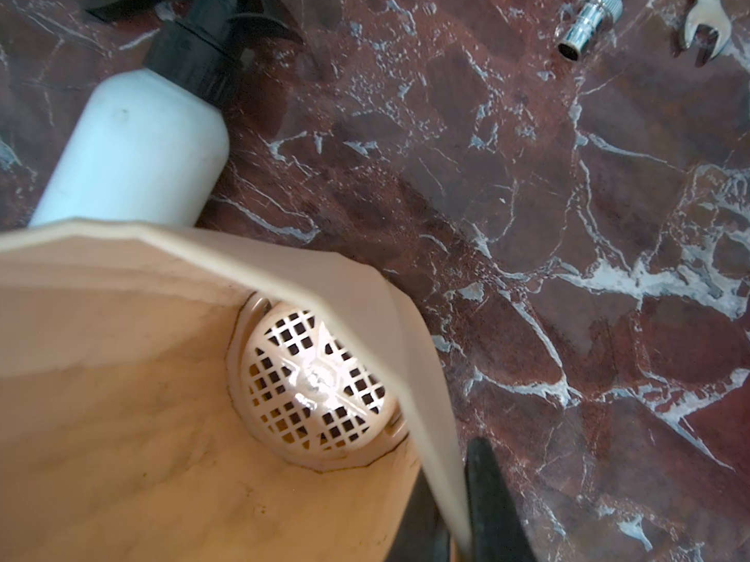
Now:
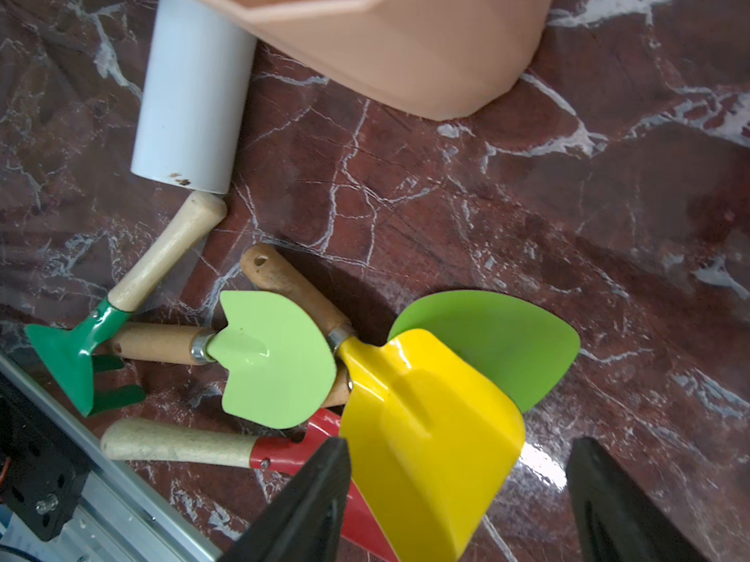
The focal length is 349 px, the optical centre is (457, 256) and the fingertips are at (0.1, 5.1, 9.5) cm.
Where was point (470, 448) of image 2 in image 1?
out of view
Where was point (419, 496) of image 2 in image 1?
out of view
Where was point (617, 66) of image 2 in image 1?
[605, 336]
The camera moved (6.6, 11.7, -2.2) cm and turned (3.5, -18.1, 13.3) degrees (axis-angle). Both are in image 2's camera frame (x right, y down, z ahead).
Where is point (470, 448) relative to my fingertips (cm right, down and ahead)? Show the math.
In image 1: out of view, so can't triangulate
Depth ~ 14.4 cm
Right of the camera ~ 0.5 cm
Down from the camera ~ 7.4 cm
From the fingertips = (right, down, depth) - fingertips = (0.5, 7.4, 14.4) - (0.1, 5.1, 9.5) = (0.4, 2.3, 4.9) cm
Between the fingers? no
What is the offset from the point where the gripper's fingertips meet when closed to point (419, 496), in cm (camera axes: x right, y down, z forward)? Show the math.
In image 1: out of view, so can't triangulate
Depth ~ 14.2 cm
Right of the camera ~ -1.6 cm
Down from the camera ~ 9.2 cm
From the fingertips = (right, down, depth) - fingertips = (-1.6, 9.2, 14.2) - (0.1, 5.1, 9.5) = (-1.7, 4.1, 4.7) cm
Between the fingers? no
